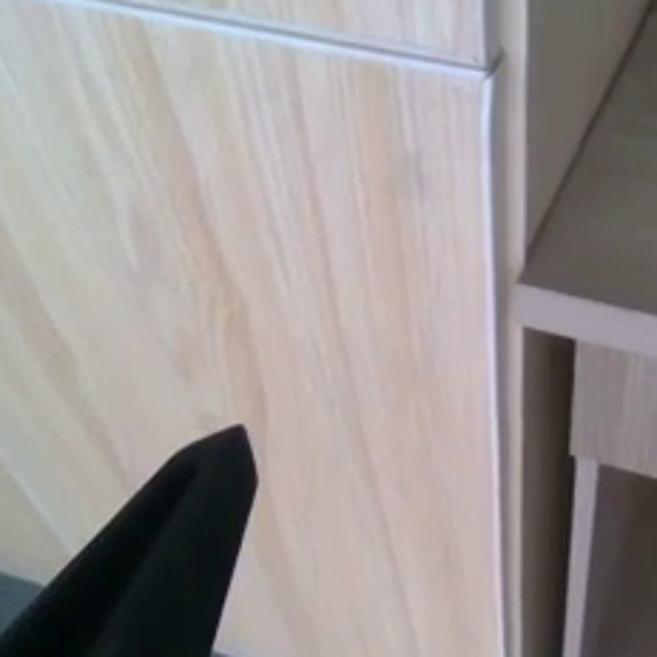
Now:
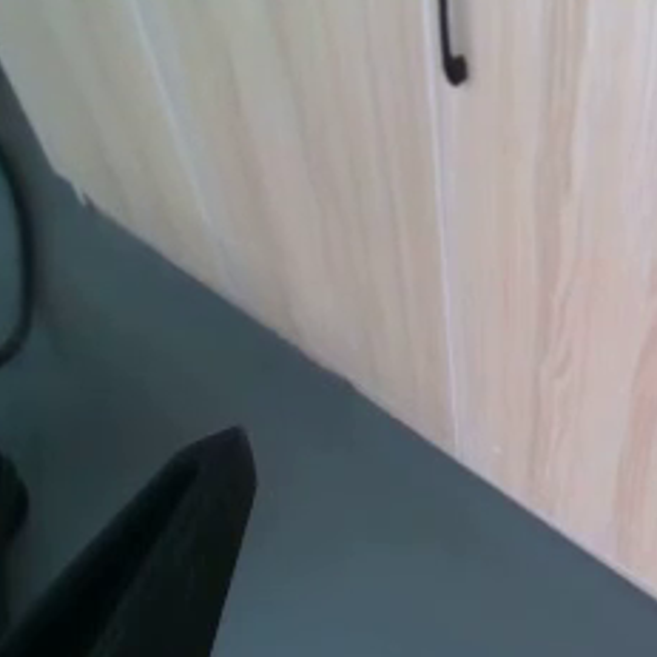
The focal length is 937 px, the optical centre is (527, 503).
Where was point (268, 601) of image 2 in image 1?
out of view
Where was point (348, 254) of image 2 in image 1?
out of view
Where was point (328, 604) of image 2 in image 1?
out of view
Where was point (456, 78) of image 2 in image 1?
out of view
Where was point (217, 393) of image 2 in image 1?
out of view
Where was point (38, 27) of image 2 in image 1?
out of view
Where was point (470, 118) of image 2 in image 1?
out of view
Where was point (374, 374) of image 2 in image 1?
out of view
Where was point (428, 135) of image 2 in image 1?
out of view
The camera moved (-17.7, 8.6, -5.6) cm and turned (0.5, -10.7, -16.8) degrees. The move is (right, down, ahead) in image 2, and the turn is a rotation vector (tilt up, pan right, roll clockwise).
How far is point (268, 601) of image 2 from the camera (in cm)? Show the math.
In image 1: out of view, so can't triangulate
Depth: about 111.3 cm
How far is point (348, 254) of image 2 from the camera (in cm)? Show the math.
In image 1: out of view, so can't triangulate
Depth: about 98.0 cm
